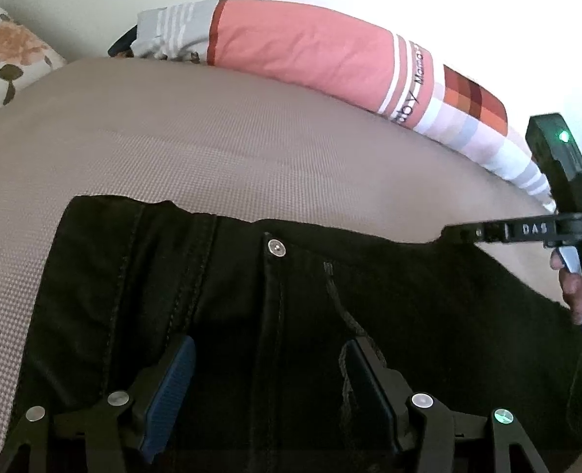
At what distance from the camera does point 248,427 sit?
0.098 m

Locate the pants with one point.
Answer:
(317, 310)

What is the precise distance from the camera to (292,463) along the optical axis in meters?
0.092

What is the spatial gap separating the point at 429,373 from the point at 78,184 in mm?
271

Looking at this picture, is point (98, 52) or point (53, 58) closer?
point (53, 58)

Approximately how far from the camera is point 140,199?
188 mm

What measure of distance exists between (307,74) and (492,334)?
43.0 centimetres

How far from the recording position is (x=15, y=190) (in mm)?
156

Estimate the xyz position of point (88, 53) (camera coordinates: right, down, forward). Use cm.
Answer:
(-39.9, -38.8, 42.5)

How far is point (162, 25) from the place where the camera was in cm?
37.8

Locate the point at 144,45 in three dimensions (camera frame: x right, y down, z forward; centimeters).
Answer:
(-23.8, -33.2, 38.9)

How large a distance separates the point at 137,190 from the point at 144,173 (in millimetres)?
22

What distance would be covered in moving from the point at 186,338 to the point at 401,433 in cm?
8.0

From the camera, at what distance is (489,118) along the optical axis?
1.453 feet

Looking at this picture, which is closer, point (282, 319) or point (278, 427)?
point (278, 427)

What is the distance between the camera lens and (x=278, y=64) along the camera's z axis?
42.1 cm

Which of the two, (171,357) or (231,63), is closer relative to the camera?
(171,357)

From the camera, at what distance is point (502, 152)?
48.2 cm
